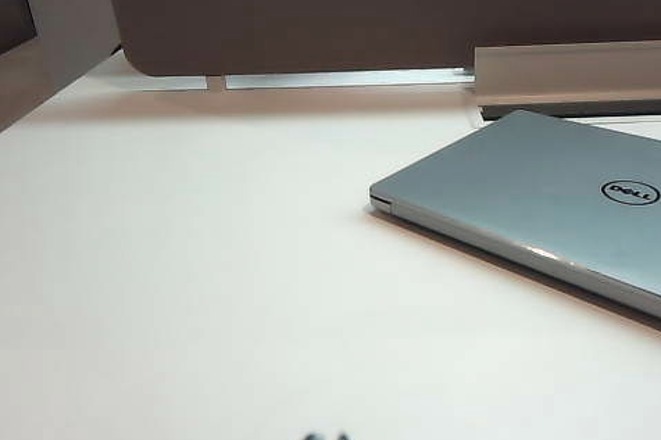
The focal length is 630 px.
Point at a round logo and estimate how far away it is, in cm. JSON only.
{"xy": [629, 192], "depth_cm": 46.8}
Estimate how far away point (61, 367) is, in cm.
35.4
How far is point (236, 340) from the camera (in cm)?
36.8
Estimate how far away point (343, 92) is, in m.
0.780
